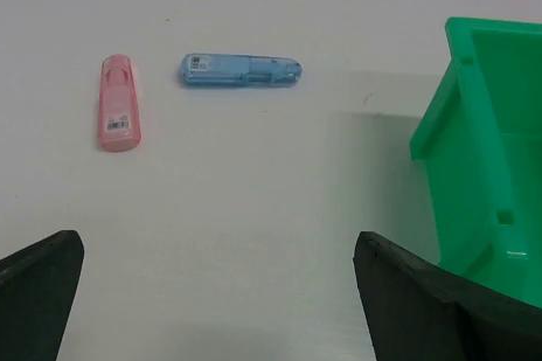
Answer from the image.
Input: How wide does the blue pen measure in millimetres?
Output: roughly 22 mm
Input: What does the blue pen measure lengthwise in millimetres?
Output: roughly 83 mm
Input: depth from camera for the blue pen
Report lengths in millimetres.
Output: roughly 315 mm
